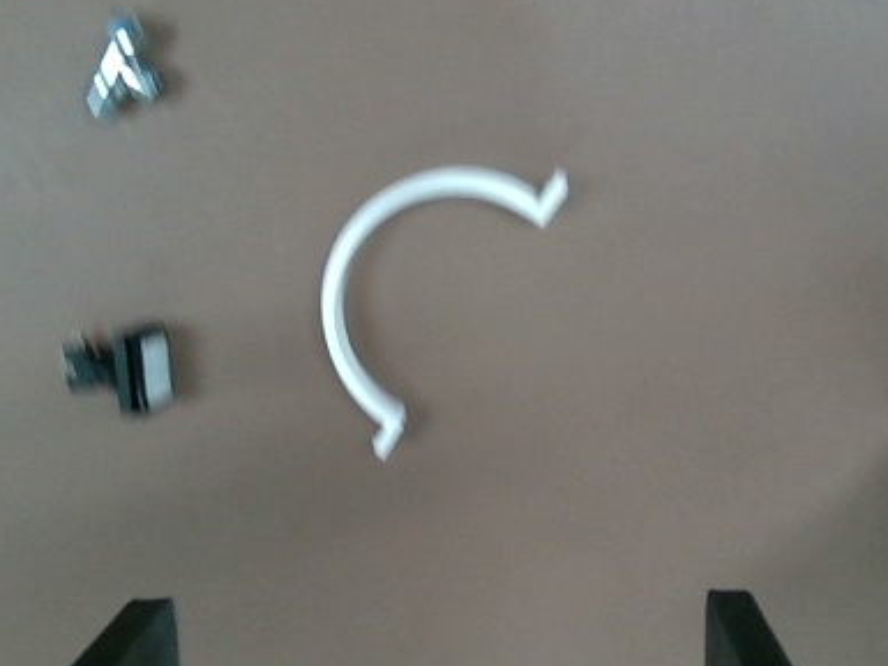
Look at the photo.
[request] What's the image-vertical offset of the curved white plastic strip at (457, 183) from the gripper's line in the wrist camera? (in centimeters) Leave out the unit. Count down as positive.
[reply] -8.4
[request] In this picture, how far from the camera is the curved white plastic strip at (457, 183)? (in centimeters) Leave out the unit.
[reply] 51.9
